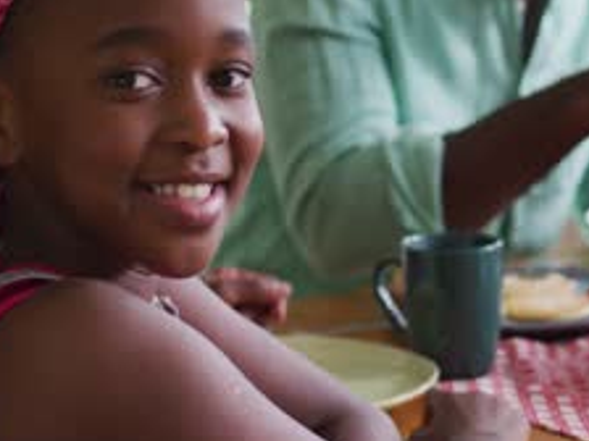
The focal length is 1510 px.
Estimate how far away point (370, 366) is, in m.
1.26
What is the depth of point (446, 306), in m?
1.29
